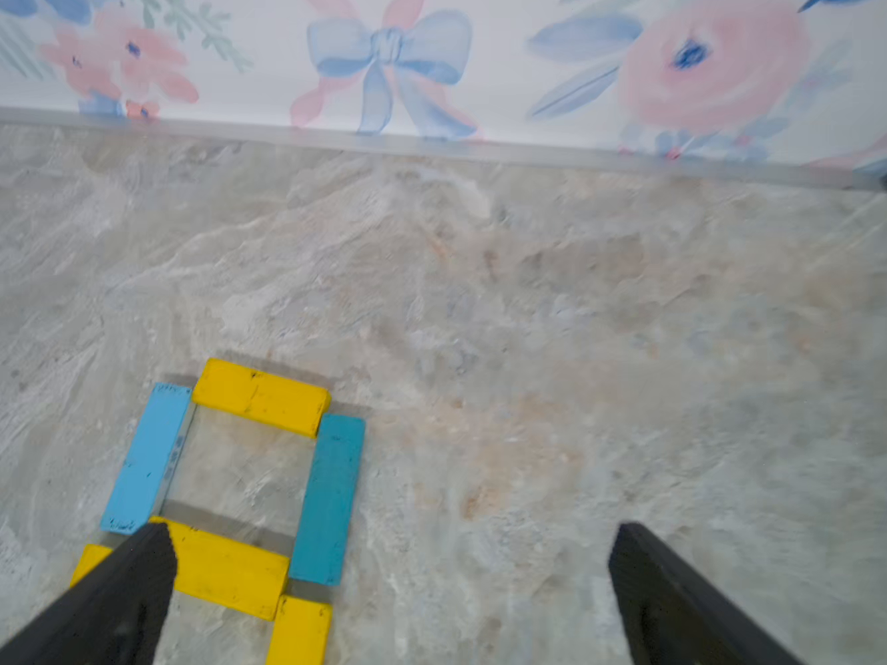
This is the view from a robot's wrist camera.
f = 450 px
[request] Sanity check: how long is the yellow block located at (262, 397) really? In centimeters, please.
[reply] 8.9
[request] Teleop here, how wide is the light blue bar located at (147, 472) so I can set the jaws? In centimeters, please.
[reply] 3.2
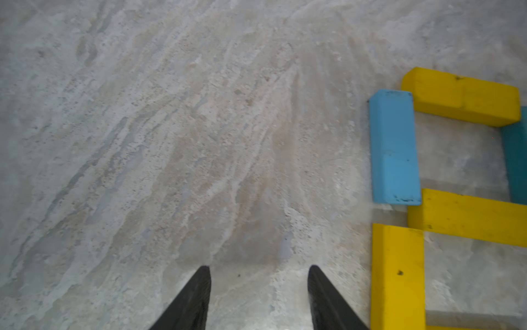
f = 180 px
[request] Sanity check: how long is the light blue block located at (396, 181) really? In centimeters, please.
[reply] 8.6
